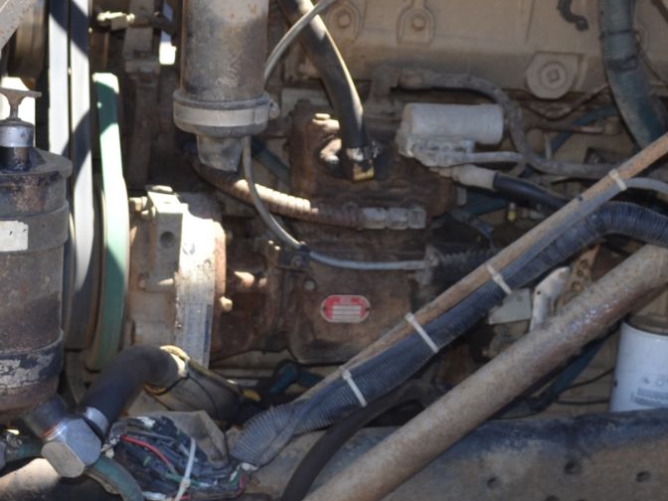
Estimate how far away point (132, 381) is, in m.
2.217
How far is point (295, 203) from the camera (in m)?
2.477
